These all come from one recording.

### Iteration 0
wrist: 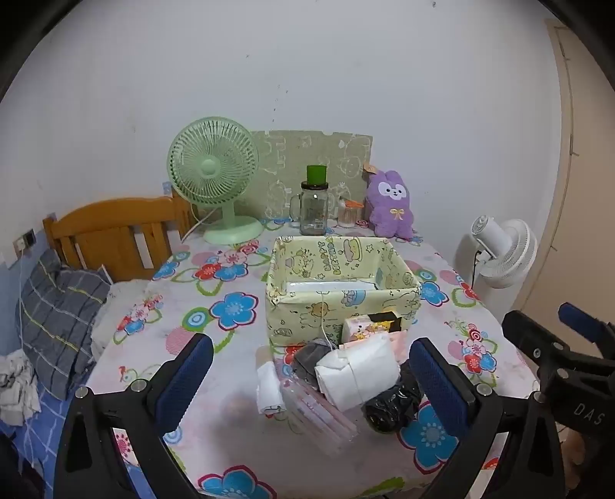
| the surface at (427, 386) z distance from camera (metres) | 0.084 |

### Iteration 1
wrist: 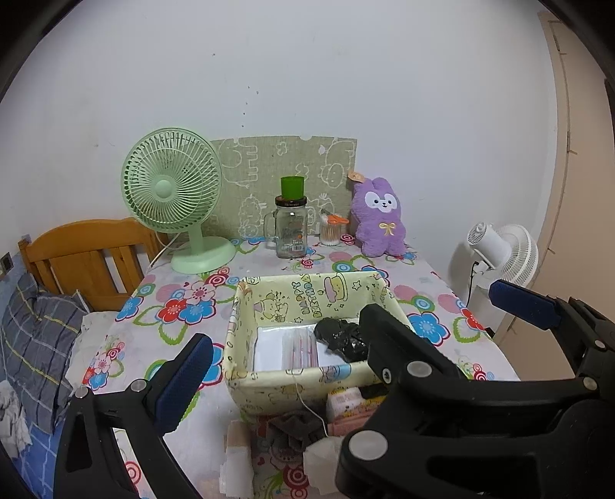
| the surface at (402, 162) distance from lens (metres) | 0.608 |
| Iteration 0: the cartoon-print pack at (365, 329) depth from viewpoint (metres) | 0.260 |
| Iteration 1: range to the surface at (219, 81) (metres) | 0.431 |
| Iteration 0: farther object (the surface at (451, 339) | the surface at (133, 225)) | surface at (133, 225) |
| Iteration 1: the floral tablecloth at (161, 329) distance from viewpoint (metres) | 0.340 |
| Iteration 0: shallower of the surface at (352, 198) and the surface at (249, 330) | surface at (249, 330) |
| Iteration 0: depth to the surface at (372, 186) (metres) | 0.657 |
